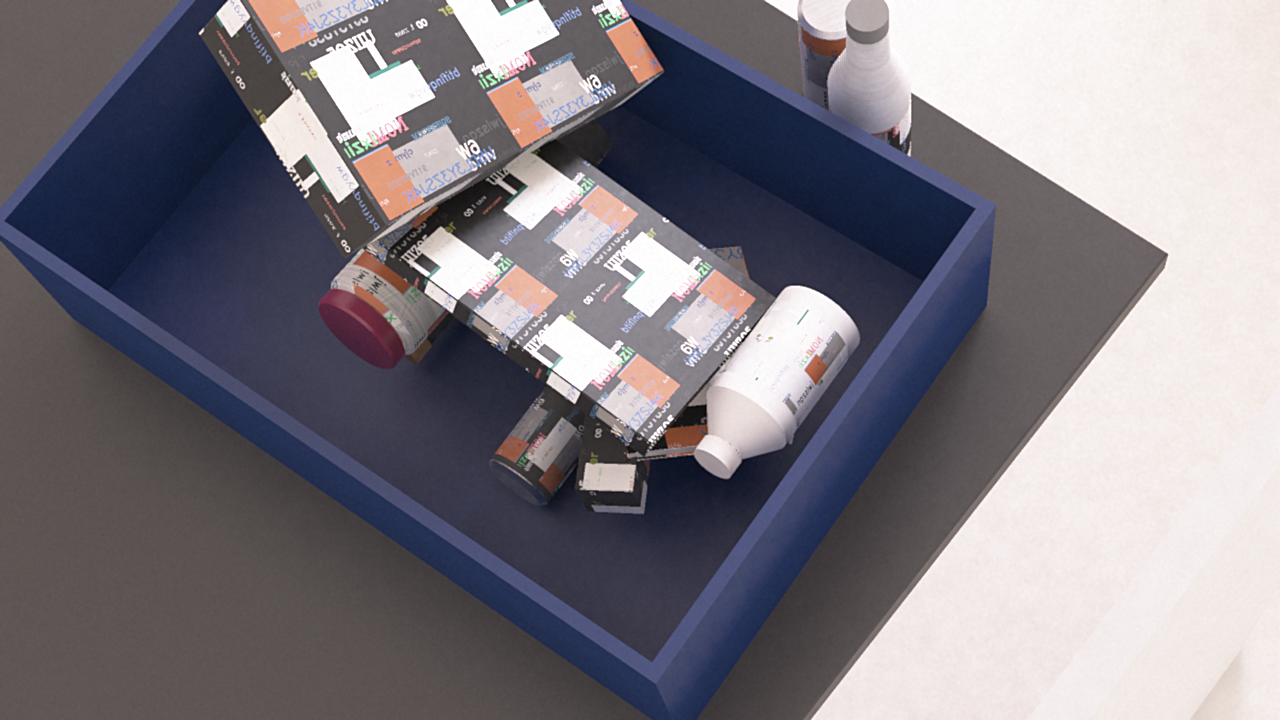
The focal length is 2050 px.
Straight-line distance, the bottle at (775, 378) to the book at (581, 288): 0.14m.
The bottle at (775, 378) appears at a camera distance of 1.38m.
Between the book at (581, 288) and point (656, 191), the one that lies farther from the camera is point (656, 191).
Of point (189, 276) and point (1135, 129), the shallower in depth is point (189, 276).
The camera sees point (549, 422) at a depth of 1.49m.
